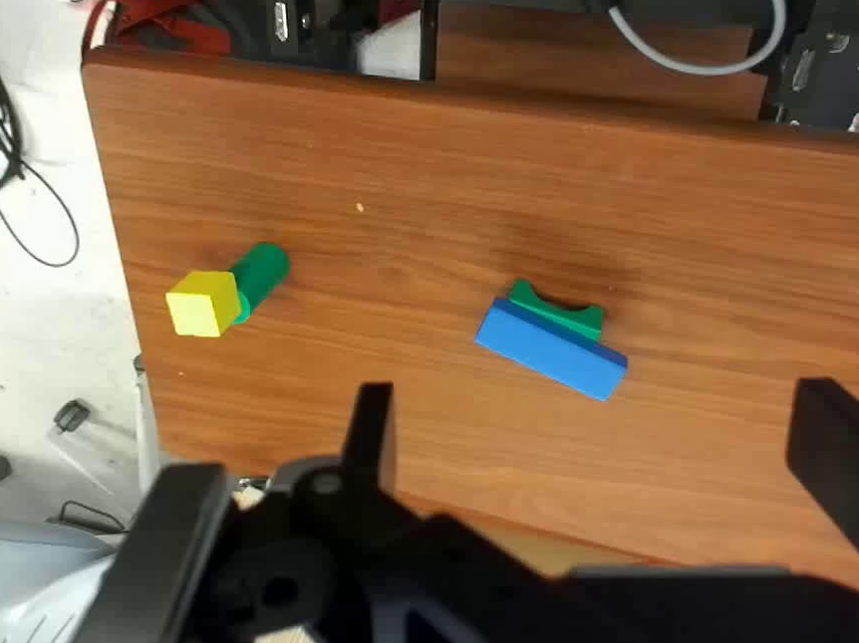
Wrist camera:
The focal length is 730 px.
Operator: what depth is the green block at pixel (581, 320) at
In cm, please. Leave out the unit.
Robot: 44.9
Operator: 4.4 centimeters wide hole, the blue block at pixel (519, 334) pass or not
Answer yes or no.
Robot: Yes
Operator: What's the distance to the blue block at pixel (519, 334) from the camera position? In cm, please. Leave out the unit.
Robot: 43.9
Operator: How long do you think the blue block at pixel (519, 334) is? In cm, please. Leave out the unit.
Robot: 9.0
